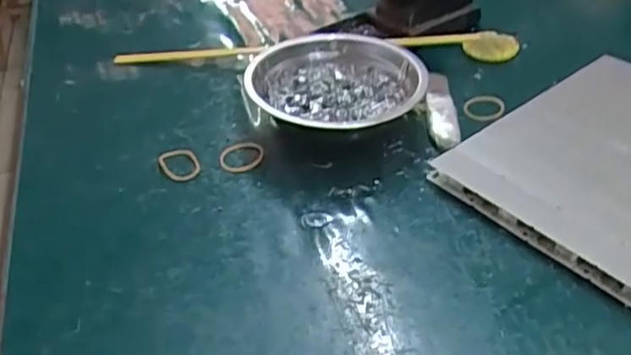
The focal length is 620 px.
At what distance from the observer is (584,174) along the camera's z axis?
0.379 metres

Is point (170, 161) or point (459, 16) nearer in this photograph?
point (170, 161)

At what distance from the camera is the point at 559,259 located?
34.2cm

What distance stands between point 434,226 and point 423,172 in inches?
1.82

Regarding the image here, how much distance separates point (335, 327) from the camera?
318mm

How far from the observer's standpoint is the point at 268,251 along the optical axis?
361mm

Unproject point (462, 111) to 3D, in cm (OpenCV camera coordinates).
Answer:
(10.6, -4.7, 45.0)

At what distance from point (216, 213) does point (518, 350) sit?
193 mm

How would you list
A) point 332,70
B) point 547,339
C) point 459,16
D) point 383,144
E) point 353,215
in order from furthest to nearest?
point 459,16
point 332,70
point 383,144
point 353,215
point 547,339

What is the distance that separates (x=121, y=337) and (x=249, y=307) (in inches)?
2.66

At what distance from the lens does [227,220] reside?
38.5 cm

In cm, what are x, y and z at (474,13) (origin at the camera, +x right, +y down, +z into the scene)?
(13.9, -14.4, 54.6)

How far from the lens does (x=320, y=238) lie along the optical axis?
0.365 m

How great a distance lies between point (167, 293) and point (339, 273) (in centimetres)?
9.6

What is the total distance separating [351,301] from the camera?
13.01 inches

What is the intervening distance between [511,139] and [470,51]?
128 mm

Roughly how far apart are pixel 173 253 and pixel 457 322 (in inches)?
6.50

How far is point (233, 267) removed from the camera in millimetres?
356

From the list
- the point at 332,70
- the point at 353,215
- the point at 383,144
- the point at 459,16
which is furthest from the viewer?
the point at 459,16

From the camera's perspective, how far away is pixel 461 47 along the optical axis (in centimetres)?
50.8

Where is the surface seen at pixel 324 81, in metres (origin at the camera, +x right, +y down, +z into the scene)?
(0.007, -0.072, 0.469)

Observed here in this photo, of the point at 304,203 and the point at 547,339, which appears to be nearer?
the point at 547,339

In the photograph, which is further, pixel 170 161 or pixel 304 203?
pixel 170 161
